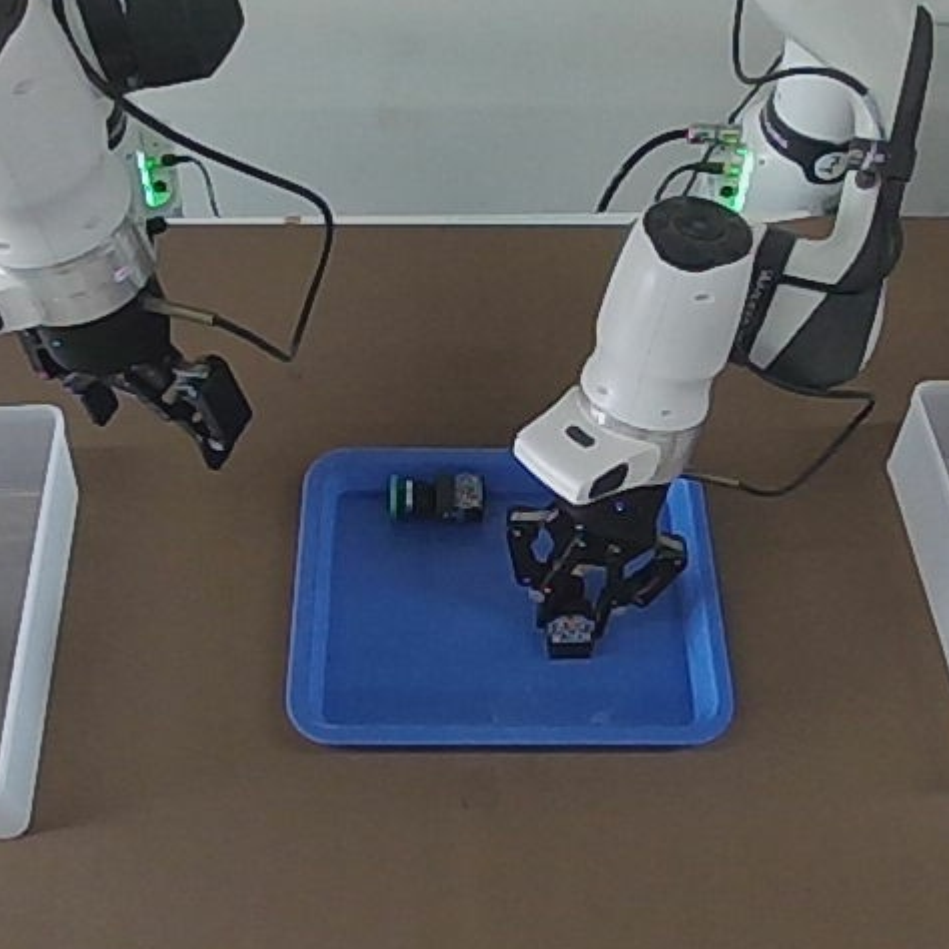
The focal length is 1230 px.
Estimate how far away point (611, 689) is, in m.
0.947
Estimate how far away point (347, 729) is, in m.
0.904
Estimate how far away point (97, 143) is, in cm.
59.6
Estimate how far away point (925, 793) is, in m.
0.903
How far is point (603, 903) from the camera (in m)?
0.854
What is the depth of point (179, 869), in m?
0.860
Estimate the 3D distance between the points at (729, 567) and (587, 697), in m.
0.169
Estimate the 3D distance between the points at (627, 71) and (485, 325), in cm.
87.0
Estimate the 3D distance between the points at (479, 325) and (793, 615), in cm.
39.8
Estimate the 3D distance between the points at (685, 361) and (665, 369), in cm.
1.3
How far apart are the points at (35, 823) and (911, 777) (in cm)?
63.9
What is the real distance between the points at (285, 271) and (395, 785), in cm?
53.7
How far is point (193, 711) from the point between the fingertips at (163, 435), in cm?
23.1
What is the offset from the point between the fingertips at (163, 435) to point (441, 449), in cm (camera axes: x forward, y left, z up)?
22.4, -18.4, -0.8
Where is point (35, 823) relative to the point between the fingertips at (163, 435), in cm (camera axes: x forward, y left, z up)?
4.7, 10.2, -27.5
